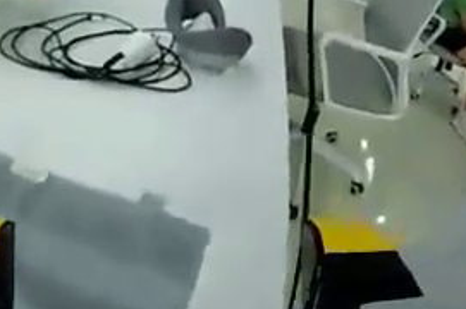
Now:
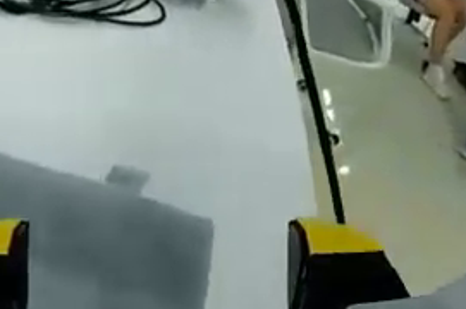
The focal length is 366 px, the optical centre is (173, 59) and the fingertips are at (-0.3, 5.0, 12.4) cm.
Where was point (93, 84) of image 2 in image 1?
[134, 135]
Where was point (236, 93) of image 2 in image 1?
[240, 143]
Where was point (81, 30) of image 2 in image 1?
[125, 93]
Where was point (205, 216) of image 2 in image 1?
[204, 227]
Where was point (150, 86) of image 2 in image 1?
[176, 138]
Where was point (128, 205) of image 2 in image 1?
[152, 217]
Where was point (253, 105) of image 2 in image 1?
[253, 152]
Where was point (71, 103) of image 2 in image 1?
[118, 148]
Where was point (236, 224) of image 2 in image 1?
[229, 232]
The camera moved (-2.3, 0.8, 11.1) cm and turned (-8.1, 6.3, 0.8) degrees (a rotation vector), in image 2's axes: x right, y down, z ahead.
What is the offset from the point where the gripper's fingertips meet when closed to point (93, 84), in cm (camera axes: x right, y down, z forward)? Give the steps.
Same point in image 1: (134, 135)
Lens distortion: small
Corrected for the turn = (134, 135) rotated by (8.1, -6.3, -0.8) degrees = (94, 84)
Disparity in x = 94 - 93 = 1 px, too small to triangulate
Depth ≈ 29.2 cm
Right of the camera = (x - centre x) · depth / focal length = (93 - 173) · 29.2 / 366 = -6.4 cm
Down from the camera = (y - centre y) · depth / focal length = (84 - 59) · 29.2 / 366 = 2.0 cm
Offset = (right, down, depth) - fingertips = (-6.4, 2.0, 29.2) - (-0.3, 5.0, 12.4) = (-6.1, -3.0, 16.8) cm
Between the fingers? no
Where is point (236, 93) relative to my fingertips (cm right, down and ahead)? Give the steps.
Same point in image 1: (240, 143)
Lens distortion: small
Corrected for the turn = (240, 143) rotated by (8.1, -6.3, -0.8) degrees = (199, 88)
Disparity in x = 199 - 236 = -37 px
Pixels from centre = 199 - 173 = 26 px
Depth = (focal length · move right - pixels from centre · move ahead) / disparity = (366 · (-2.3) - 26 · 11.1) / (-37) = (-841.8 - 288.6) / (-37) = -1130.4 / (-37) = 30.6 cm
Right of the camera = (x - centre x) · depth / focal length = (236 - 173) · 30.6 / 366 = 5.3 cm
Down from the camera = (y - centre y) · depth / focal length = (93 - 59) · 30.6 / 366 = 2.8 cm
Offset = (right, down, depth) - fingertips = (5.3, 2.8, 30.6) - (-0.3, 5.0, 12.4) = (5.6, -2.2, 18.2) cm
Between the fingers? no
